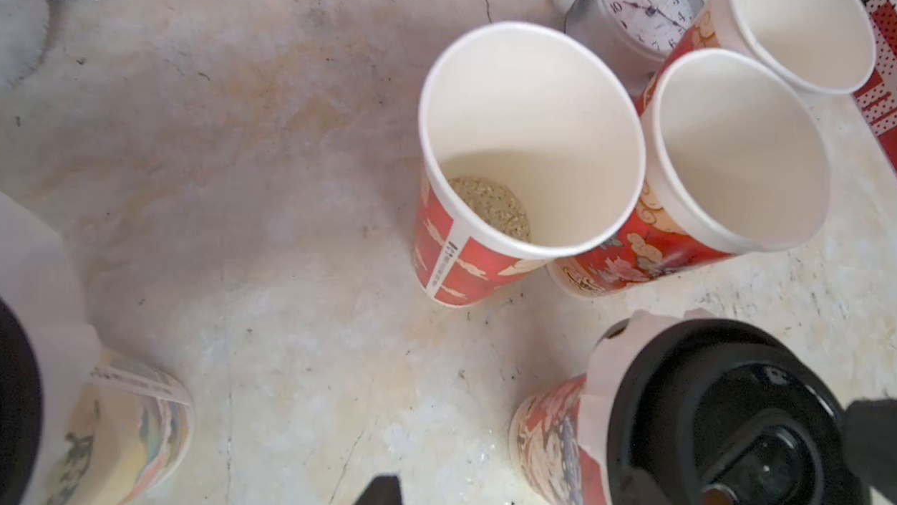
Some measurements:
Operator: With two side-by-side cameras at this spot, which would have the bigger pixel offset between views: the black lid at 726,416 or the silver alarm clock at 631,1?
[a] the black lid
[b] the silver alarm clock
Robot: [a] the black lid
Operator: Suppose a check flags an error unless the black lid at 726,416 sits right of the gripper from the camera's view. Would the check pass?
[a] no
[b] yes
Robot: [b] yes
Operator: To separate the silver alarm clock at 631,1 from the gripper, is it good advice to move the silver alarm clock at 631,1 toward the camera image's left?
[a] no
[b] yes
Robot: [a] no
